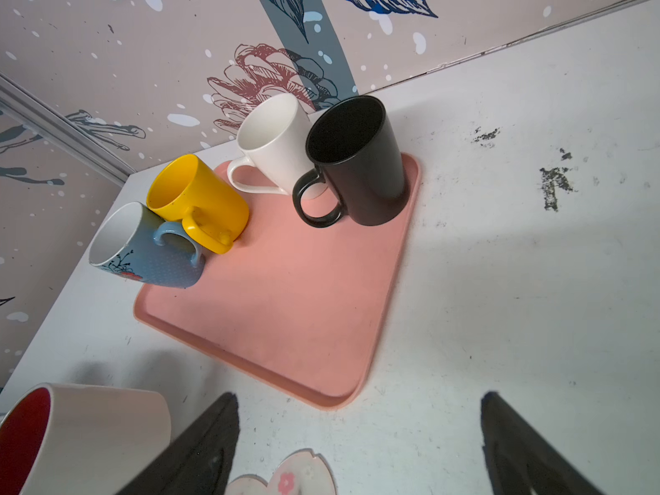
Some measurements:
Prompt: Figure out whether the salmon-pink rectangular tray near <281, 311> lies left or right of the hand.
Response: left

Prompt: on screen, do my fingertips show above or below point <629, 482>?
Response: above

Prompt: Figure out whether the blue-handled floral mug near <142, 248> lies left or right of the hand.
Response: left

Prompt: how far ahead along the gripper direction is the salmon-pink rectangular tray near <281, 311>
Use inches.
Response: 7.4 inches

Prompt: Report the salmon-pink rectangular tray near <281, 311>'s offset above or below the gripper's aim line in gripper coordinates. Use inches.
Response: 4.5 inches down

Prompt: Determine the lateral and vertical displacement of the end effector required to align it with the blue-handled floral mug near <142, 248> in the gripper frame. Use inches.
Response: 9.5 inches left, 2.3 inches down

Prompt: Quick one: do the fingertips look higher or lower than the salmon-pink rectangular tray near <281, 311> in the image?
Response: lower

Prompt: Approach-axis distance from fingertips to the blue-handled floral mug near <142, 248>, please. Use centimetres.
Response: 22.3 centimetres

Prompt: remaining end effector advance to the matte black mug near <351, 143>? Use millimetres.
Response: 255 millimetres

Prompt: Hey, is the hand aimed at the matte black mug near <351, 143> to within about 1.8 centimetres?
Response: no

